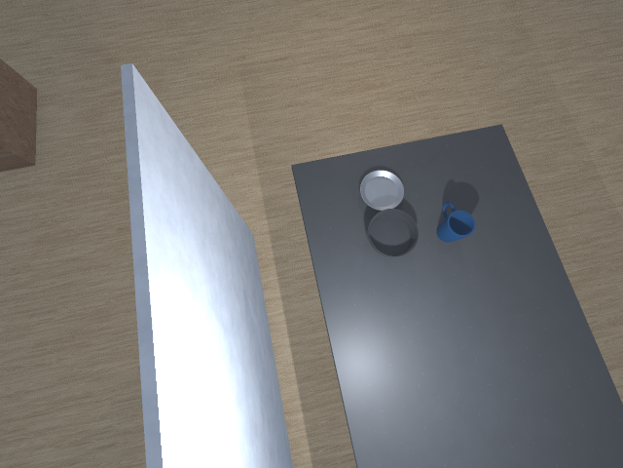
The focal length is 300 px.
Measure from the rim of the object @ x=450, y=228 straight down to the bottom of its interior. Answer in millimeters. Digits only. 90
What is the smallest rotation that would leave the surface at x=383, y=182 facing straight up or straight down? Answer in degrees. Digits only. 0
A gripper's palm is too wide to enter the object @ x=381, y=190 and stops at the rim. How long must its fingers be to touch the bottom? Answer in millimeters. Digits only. 11
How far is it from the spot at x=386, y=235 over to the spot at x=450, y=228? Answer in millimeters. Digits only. 175
